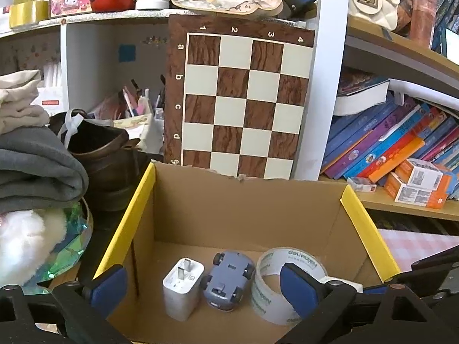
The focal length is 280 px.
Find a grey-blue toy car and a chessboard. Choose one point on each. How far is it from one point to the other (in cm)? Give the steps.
Grey-blue toy car: pixel (224, 286), depth ≈ 27.3 cm
Chessboard: pixel (237, 80), depth ≈ 26.3 cm
Difference across the image ≈ 20.5 cm
Depth difference = 27.3 − 26.3 = 1.0 cm
Distance = √(difference across the image² + depth difference²) = √(20.5² + 1.0²) = 20.5 cm
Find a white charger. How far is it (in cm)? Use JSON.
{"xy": [182, 282], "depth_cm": 25.8}
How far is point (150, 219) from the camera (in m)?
0.328
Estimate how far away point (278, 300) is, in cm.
25.8
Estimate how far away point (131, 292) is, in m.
0.257
